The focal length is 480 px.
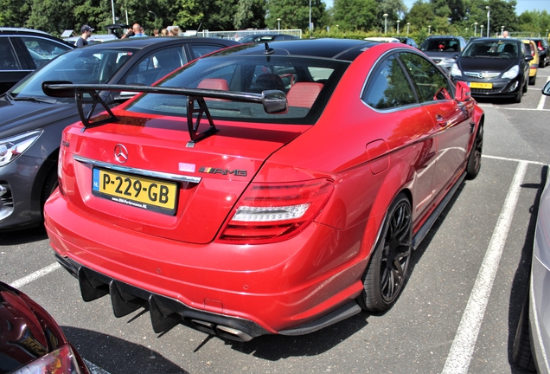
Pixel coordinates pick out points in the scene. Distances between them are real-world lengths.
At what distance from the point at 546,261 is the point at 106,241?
2.07 meters

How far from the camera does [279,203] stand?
2.04 m

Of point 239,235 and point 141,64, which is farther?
point 141,64

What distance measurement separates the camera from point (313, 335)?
8.97ft

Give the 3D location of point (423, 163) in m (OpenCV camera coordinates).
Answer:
(0.98, -0.16, 3.16)

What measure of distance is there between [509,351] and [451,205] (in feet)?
7.77

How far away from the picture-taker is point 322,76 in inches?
109

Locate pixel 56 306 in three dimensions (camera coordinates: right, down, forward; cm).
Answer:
(-140, 76, 307)

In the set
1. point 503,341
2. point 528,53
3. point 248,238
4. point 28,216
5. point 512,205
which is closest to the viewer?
point 248,238

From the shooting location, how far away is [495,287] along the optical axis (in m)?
3.21

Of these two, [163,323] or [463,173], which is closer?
[163,323]

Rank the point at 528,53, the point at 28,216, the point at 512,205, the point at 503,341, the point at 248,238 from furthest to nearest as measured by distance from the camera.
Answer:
the point at 528,53, the point at 512,205, the point at 28,216, the point at 503,341, the point at 248,238

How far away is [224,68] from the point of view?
314 cm

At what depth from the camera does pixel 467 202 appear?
191 inches

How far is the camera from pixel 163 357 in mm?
2557

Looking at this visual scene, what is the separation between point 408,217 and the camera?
9.94ft

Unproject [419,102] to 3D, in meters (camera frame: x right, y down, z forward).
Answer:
(1.03, -0.60, 3.40)

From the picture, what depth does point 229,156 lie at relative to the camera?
2.10 m

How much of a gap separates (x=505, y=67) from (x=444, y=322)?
1062cm

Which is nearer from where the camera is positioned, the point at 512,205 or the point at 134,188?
the point at 134,188

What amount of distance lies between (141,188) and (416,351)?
168 cm

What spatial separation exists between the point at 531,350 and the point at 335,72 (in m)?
1.72

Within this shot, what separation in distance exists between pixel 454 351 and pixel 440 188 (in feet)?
5.15
